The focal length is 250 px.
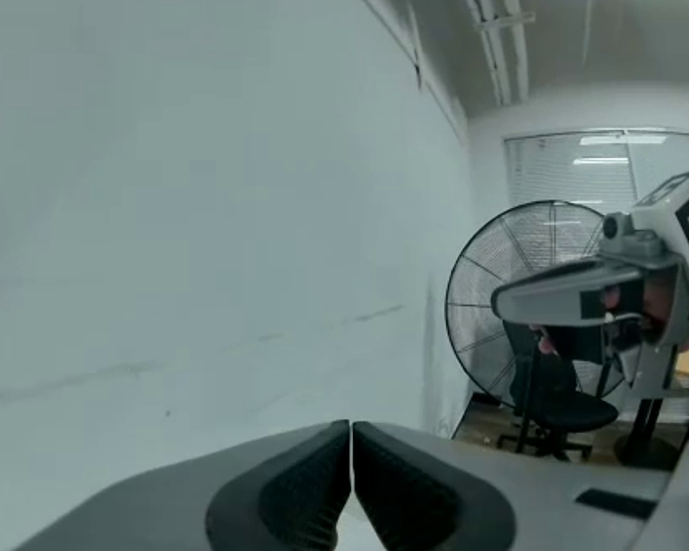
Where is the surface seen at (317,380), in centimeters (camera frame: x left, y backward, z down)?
(5.6, -48.1, 21.2)

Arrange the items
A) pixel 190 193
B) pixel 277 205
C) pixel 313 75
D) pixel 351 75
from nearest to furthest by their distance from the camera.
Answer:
pixel 190 193 < pixel 277 205 < pixel 313 75 < pixel 351 75

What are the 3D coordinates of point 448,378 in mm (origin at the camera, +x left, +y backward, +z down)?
(-580, -1264, 570)

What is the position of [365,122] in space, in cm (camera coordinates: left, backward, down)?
(-5.7, -65.8, -43.6)

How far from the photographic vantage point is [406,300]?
0.829 meters

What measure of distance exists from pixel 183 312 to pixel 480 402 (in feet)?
8.010

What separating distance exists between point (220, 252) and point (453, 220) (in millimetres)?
1347

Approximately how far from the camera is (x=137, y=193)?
0.251 meters

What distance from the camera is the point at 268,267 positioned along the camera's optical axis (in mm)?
406

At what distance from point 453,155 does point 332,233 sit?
138.8 cm

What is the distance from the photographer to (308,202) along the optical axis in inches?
18.97

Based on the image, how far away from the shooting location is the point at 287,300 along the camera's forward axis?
0.434 m

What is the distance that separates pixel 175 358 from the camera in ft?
0.919

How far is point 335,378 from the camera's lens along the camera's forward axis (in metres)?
0.525

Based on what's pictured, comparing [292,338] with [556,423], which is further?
[556,423]

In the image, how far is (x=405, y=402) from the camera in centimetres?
81.4

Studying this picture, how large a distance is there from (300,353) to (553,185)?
2.463 metres

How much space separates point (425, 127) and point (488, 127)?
1535mm

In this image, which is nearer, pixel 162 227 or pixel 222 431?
pixel 162 227

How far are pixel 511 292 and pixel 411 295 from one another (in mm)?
722

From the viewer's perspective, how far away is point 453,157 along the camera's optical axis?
58.59 inches

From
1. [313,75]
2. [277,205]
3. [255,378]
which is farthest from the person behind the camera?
[313,75]

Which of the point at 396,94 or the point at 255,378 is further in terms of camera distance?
the point at 396,94
